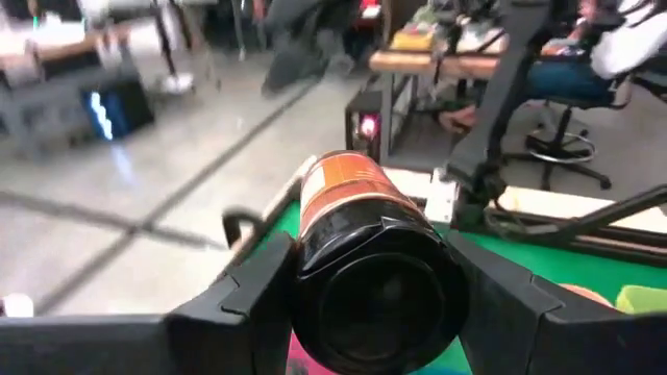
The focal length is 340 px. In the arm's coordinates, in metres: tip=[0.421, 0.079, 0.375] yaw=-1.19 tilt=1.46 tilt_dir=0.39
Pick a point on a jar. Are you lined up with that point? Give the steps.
Jar: at (361, 244)
Spot straight below the gripper: (367, 249)
Error right in the image ≈ -0.004 m
Error up in the image ≈ -0.023 m
Image right, in the arm's axes = (cos(yaw), sin(yaw)) = (cos(-1.19), sin(-1.19)) = (0.372, -0.928)
Image up, in the arm's axes = (-sin(yaw), cos(yaw)) = (0.928, 0.372)
Move = error right * image right + error up * image up = -0.004 * (0.372, -0.928) + (-0.023) * (0.928, 0.372) = (-0.023, -0.005) m
Target = tip + move = (0.421, 0.079) + (-0.023, -0.005) = (0.398, 0.074) m
Length of the move = sqrt((-0.023)^2 + (-0.005)^2) = 0.024 m
Lined up (within 0.02 m)? 0.024 >= 0.02, so no
